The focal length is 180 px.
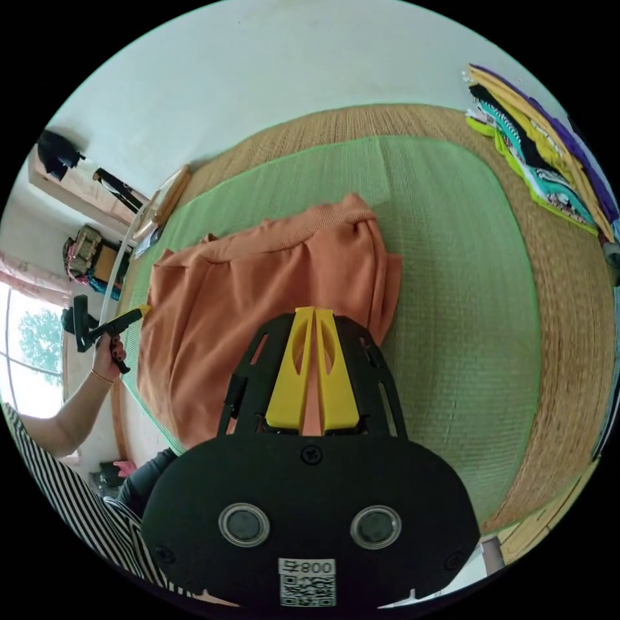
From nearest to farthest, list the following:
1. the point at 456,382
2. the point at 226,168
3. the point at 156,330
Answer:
the point at 456,382
the point at 156,330
the point at 226,168

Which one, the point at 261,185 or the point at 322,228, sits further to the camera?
the point at 261,185

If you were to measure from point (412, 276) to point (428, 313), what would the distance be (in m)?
0.070

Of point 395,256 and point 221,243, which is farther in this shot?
point 221,243

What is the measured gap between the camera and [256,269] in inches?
14.42

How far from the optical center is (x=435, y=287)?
267 millimetres

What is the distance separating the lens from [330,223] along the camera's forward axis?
30.3 centimetres

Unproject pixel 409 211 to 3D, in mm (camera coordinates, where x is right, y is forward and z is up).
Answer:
(204, 310, 204)

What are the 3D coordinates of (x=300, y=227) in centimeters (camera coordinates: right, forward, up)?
(-1.8, 34.1, 16.3)

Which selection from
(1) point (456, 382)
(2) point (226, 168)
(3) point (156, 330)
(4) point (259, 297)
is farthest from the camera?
(2) point (226, 168)

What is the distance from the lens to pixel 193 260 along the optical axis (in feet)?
1.429

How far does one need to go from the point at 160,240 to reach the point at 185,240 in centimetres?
40.0

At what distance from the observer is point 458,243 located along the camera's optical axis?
26.1cm

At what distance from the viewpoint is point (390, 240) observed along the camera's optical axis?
1.033ft

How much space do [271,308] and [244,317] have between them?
0.063 metres

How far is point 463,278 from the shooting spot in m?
0.248

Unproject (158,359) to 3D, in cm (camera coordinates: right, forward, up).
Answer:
(-43.8, 40.9, -14.1)

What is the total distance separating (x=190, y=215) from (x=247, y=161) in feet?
1.181

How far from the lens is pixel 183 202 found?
0.799 m

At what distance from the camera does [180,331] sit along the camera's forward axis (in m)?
0.369

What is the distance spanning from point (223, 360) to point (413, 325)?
34.5 cm

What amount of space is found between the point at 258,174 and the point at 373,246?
55.2 centimetres

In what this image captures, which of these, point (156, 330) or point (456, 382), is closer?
point (456, 382)
